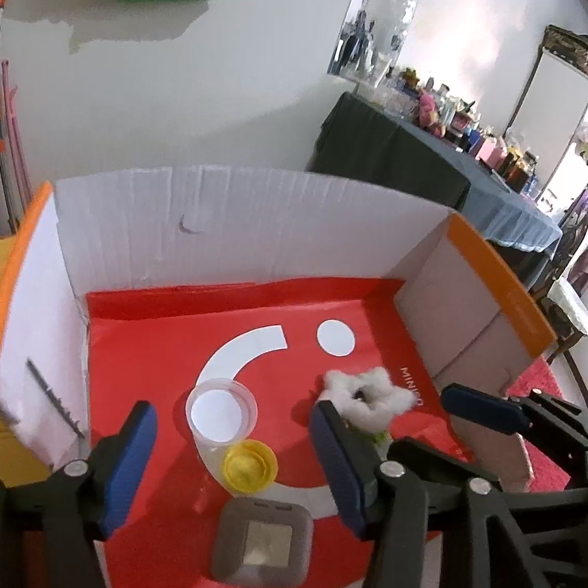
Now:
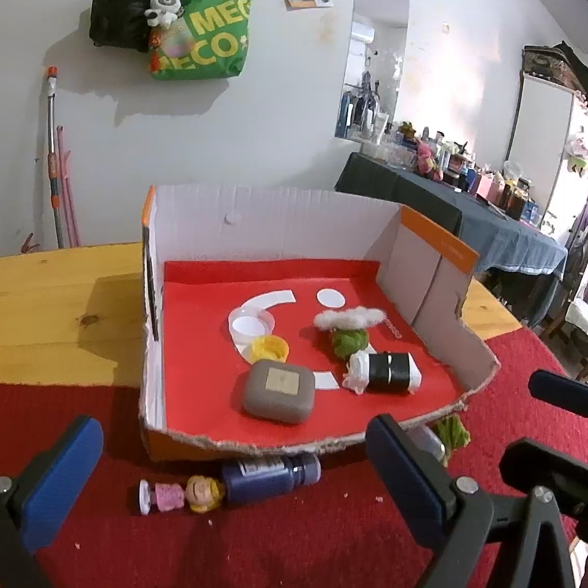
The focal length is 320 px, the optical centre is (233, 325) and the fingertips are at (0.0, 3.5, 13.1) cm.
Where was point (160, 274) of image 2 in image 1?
[81, 313]
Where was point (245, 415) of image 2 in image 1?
[211, 581]
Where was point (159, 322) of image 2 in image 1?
[73, 410]
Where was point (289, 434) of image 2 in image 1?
out of view
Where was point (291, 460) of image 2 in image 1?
out of view
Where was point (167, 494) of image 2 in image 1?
out of view
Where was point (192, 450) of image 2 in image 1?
out of view
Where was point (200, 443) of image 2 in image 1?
out of view
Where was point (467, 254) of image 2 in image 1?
[540, 328]
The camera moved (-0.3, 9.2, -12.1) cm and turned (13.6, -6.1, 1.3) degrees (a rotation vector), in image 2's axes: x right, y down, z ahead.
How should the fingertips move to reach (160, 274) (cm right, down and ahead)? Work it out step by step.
In image 1: (81, 313)
Lens distortion: large, but it mostly cancels out here
Without the rotation = (81, 313) rotated by (-13.6, 6.1, -1.3) degrees = (119, 392)
Shift in y = 392 - 274 = 118 px
Pixels from centre = 392 - 325 = 67 px
Depth = (focal length * move down - pixels from centre * move ahead) / shift = (320 * 9.2 - 67 * (-12.1)) / 118 = (2944 - (-810.7)) / 118 = 3754.7 / 118 = 31.8 cm
Right of the camera: about -7.5 cm
Down from the camera: about -5.2 cm
Offset = (right, down, depth) - fingertips = (-7.5, -5.2, 31.8) - (0.0, 3.5, 13.1) = (-7.5, -8.7, 18.7) cm
If I closed now, would that point be between the fingertips? no
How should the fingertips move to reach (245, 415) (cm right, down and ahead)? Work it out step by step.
In image 1: (211, 581)
Lens distortion: too large to triangulate
Depth by eye: about 21.4 cm
Right of the camera: about 0.8 cm
Down from the camera: about 6.2 cm
Offset = (right, down, depth) - fingertips = (0.8, 6.2, 21.4) - (0.0, 3.5, 13.1) = (0.8, 2.7, 8.3) cm
If I closed now, would that point be between the fingertips? no
